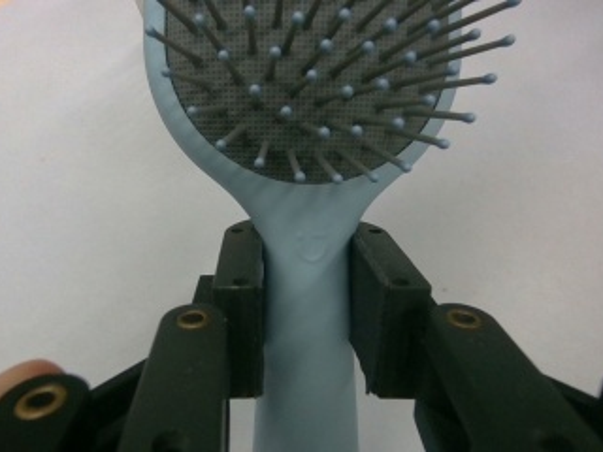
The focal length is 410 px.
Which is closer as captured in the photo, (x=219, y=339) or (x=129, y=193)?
(x=219, y=339)

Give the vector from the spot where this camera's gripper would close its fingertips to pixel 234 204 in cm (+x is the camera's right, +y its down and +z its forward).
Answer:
(-3.5, -1.9, 9.6)

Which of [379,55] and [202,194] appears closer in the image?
[379,55]

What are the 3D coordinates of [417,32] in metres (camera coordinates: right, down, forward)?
(0.022, -0.036, 0.079)

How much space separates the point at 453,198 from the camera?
215mm

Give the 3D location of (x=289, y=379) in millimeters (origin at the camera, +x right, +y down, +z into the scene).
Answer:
(-3, 33, 89)

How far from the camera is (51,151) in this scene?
22.4 centimetres

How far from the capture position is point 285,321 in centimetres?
9.0

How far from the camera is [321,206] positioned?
3.46 inches

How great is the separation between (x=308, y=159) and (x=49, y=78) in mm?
253

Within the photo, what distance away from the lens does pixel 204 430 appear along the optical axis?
1.89 inches

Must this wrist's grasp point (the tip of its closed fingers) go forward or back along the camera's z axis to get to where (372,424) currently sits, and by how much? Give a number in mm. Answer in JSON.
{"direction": "forward", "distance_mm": 48}

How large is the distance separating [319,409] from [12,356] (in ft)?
0.501

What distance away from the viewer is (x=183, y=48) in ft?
0.254

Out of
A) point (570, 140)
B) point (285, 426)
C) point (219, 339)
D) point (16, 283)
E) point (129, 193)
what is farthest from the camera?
point (570, 140)

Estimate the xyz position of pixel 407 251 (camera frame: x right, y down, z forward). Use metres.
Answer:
(0.050, 0.012, 0.200)

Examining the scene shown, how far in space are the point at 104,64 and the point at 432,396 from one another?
280 millimetres

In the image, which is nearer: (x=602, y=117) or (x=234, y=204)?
(x=234, y=204)

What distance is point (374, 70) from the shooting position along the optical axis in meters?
0.081

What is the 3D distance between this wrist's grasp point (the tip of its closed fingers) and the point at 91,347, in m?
0.117

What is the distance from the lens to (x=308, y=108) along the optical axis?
0.083 m

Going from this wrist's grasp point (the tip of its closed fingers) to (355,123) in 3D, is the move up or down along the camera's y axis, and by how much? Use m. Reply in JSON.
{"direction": "up", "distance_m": 0.029}

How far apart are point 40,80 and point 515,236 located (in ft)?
0.975

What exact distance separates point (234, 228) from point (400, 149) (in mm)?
45

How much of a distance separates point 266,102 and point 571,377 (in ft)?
0.565

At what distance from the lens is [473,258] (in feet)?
0.653

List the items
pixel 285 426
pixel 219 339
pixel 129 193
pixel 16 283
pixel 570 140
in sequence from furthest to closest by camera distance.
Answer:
pixel 570 140 → pixel 129 193 → pixel 16 283 → pixel 285 426 → pixel 219 339
